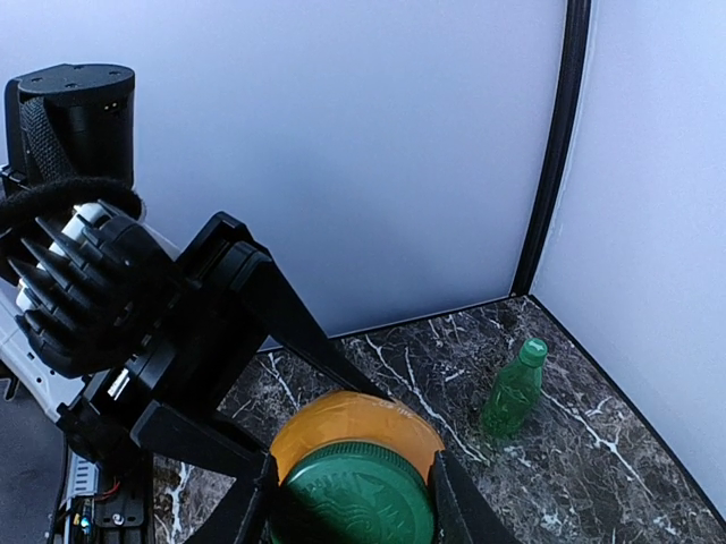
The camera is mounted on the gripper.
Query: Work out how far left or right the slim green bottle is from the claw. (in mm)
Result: right: 191
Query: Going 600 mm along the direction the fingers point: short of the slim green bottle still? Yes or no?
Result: No.
